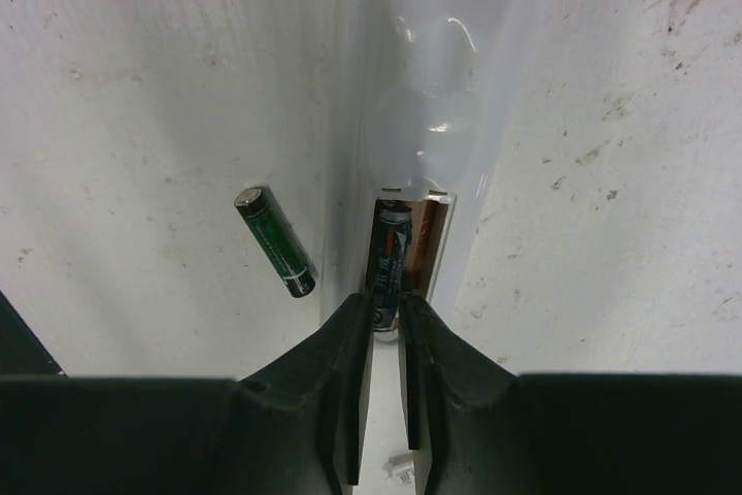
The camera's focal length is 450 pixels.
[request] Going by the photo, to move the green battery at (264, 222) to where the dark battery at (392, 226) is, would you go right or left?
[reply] Right
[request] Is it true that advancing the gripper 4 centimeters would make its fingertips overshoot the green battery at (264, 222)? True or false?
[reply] True
